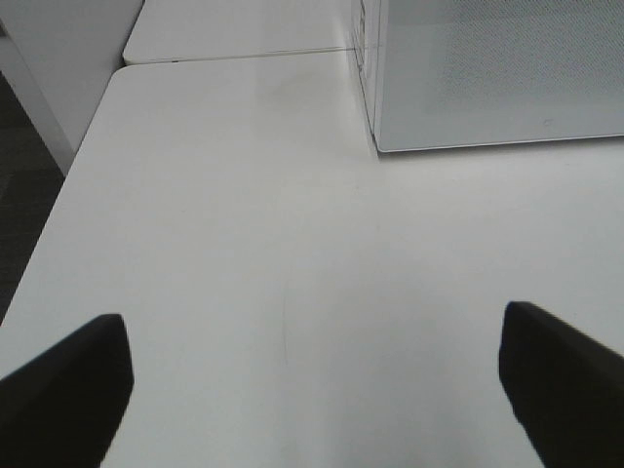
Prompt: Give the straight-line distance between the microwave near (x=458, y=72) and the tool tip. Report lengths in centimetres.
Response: 38.6

